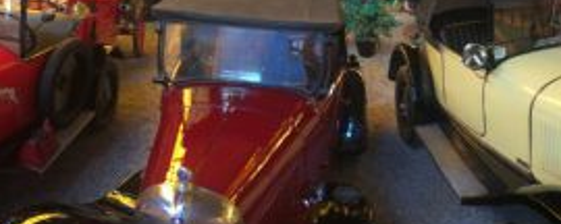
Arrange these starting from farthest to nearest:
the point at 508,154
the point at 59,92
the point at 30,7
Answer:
1. the point at 30,7
2. the point at 59,92
3. the point at 508,154

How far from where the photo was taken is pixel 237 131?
3.97 m

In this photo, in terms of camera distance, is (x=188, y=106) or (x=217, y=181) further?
(x=188, y=106)

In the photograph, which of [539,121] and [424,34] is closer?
[539,121]

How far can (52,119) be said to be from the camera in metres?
5.84

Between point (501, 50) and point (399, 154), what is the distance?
1785 millimetres

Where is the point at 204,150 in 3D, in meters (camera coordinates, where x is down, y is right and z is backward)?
(0.19, -0.37, -3.81)

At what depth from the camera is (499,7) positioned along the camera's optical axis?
4818 millimetres

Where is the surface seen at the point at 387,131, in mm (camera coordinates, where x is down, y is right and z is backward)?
(176, 962, -6846)

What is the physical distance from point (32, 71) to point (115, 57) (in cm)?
397

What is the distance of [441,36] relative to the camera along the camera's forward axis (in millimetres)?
5638

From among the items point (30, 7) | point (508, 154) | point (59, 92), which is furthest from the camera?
point (30, 7)

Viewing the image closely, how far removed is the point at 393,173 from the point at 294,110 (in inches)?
73.7

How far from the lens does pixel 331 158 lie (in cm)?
492

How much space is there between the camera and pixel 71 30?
6592 mm

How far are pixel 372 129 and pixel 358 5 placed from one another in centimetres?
317

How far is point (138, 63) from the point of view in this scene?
9.69 m

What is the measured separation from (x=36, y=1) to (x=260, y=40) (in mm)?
3663

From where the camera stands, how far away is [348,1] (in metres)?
9.73

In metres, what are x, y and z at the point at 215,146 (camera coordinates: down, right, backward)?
(0.17, -0.32, -3.85)

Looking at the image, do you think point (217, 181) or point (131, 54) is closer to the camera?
point (217, 181)

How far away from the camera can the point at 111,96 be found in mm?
7017

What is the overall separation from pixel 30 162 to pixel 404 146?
2.96 metres
